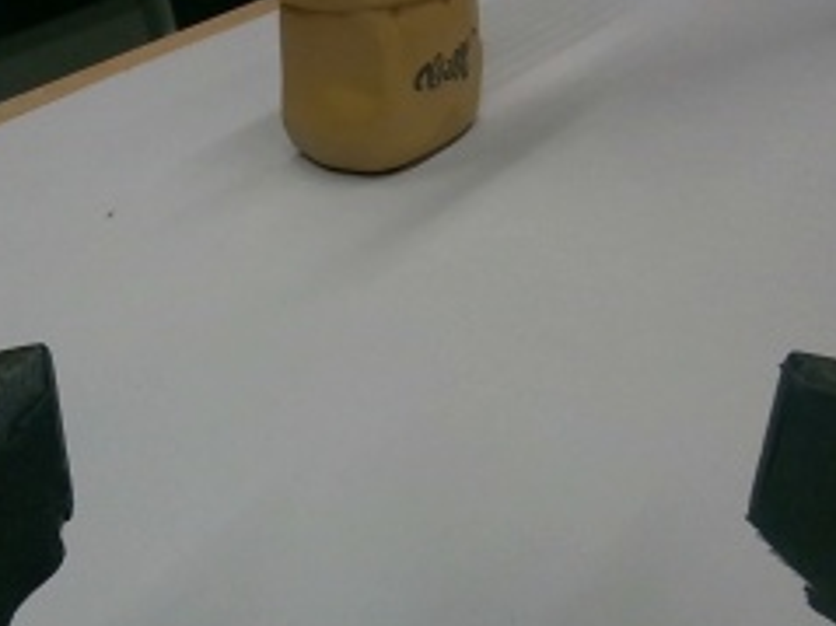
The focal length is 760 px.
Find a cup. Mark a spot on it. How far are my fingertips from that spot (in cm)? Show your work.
Where the fingertips would meet: at (424, 426), depth ≈ 11.2 cm
Cup: at (379, 75), depth ≈ 27.2 cm
Forward = object depth - fingertip depth = 27.2 - 11.2 = 16.0 cm
Right of the fingertips ≈ -0.2 cm
Down from the fingertips ≈ -12.4 cm
Distance = sqrt(forward^2 + right^2 + down^2) = sqrt(16.0^2 + (-0.2)^2 + (-12.4)^2) = 20.2 cm
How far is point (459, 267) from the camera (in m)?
0.247
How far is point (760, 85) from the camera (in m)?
0.324
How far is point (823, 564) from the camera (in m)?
0.084
